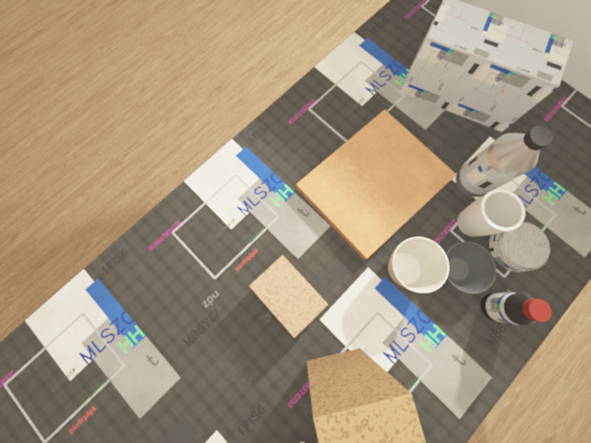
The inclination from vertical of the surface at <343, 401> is 0°.
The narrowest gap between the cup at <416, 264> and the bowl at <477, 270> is 13 mm.
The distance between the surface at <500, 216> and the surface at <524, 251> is 69 mm.
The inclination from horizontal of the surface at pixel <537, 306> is 0°.
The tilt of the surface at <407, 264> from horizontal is 0°.
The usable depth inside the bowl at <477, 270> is 39 mm.
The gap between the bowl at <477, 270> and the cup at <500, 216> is 19 mm.
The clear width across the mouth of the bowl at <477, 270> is 82 mm.
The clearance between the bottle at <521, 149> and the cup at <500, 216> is 17 mm.
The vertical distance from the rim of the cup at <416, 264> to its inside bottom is 71 mm.
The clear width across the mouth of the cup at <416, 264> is 81 mm.
